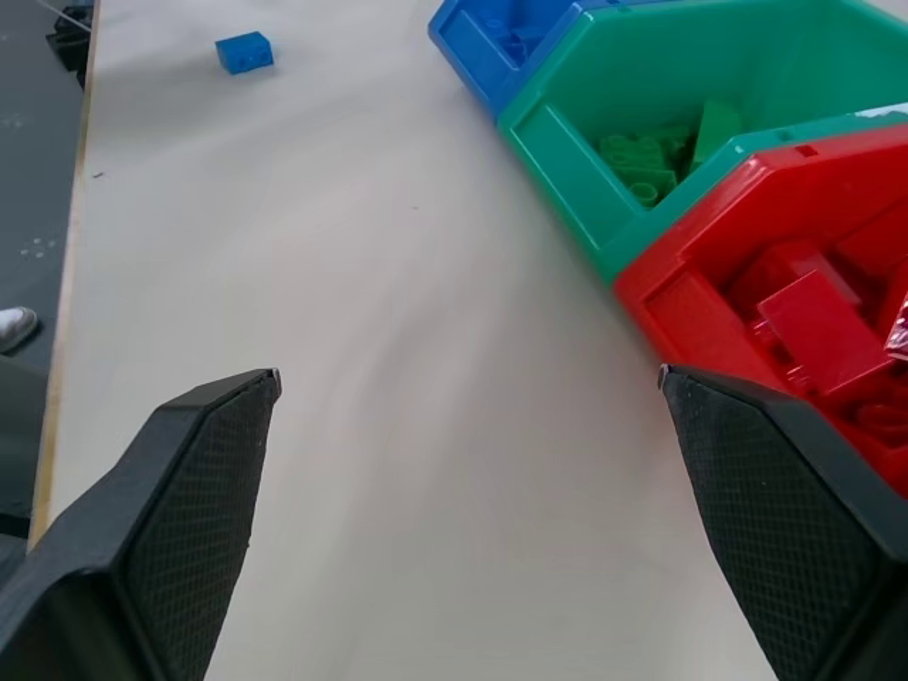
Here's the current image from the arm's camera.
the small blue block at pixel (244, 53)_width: 0.9 in
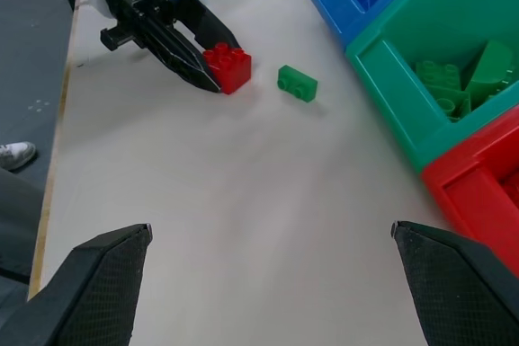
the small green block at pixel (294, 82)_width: 0.7 in
